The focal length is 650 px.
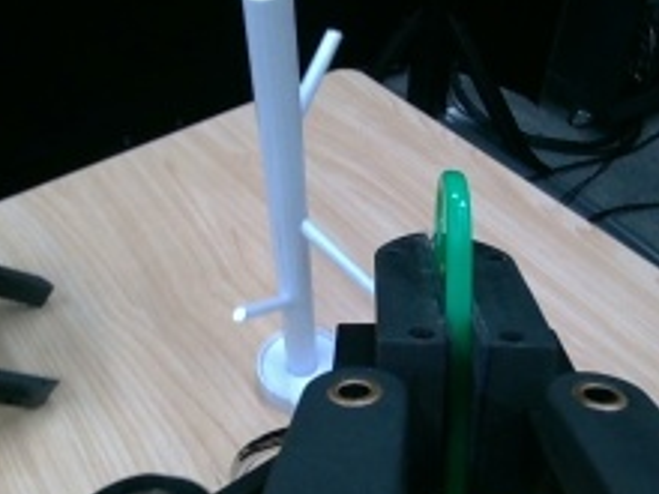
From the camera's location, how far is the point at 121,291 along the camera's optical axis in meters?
0.49

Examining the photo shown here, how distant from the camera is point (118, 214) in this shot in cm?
55.8

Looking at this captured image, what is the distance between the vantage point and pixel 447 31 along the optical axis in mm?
1539

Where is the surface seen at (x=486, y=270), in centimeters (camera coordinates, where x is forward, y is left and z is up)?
(10.3, -2.5, -0.4)

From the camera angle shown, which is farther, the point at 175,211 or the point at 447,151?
the point at 447,151

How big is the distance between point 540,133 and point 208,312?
143.2cm

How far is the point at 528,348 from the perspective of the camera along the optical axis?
7.8 centimetres

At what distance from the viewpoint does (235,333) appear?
18.10 inches

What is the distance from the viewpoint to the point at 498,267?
0.10m

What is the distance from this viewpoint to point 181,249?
0.52m

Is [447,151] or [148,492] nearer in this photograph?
[148,492]

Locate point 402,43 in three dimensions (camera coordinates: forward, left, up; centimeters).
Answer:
(152.9, -17.4, 47.6)

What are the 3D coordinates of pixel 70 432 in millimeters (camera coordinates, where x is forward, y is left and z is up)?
(410, 158, -115)

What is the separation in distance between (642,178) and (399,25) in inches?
27.70

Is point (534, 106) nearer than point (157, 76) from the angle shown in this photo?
No

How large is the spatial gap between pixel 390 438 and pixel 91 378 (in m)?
0.41

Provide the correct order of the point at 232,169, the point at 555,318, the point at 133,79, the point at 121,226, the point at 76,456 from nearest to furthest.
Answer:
the point at 76,456, the point at 555,318, the point at 121,226, the point at 232,169, the point at 133,79

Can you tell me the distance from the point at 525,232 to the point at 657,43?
4.522 feet

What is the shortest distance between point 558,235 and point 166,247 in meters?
0.31

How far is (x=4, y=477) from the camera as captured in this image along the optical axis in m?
0.39

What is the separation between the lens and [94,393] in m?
0.43

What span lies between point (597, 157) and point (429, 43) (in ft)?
1.71

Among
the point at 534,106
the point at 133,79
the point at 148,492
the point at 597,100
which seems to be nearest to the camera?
the point at 148,492
